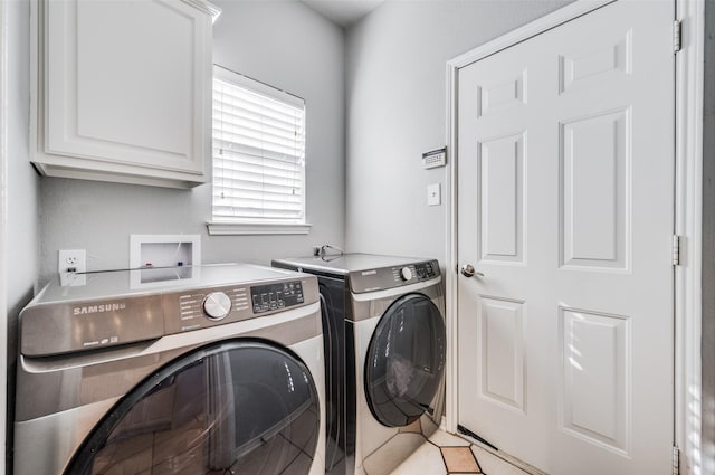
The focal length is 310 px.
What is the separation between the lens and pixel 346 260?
179 cm

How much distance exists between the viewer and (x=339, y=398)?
1.32m

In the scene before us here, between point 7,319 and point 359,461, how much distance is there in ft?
4.04

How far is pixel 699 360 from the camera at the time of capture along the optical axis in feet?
3.49

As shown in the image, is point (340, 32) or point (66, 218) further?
point (340, 32)

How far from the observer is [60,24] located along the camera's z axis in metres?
1.08

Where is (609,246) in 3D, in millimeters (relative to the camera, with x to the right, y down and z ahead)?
(1030, 37, 1268)

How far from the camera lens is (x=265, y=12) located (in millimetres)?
1965

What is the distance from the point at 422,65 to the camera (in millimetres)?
1929

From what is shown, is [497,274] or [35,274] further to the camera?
[497,274]

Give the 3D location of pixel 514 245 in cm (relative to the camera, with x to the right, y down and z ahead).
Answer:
(78, 4, 154)

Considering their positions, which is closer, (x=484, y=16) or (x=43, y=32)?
(x=43, y=32)

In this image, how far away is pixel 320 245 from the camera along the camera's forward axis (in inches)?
90.0

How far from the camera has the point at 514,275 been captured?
5.04ft

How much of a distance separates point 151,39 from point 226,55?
22.6 inches

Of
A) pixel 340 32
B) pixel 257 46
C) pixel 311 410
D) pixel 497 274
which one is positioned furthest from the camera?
pixel 340 32

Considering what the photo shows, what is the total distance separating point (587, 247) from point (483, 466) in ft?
3.75

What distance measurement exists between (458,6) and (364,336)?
6.08 ft

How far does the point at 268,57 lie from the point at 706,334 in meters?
2.50

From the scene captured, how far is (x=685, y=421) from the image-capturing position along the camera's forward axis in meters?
1.10

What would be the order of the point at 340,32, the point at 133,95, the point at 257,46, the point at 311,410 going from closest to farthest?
1. the point at 311,410
2. the point at 133,95
3. the point at 257,46
4. the point at 340,32

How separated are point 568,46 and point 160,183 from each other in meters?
1.97

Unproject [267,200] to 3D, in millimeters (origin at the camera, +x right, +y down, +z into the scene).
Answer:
(-589, -242, 2031)
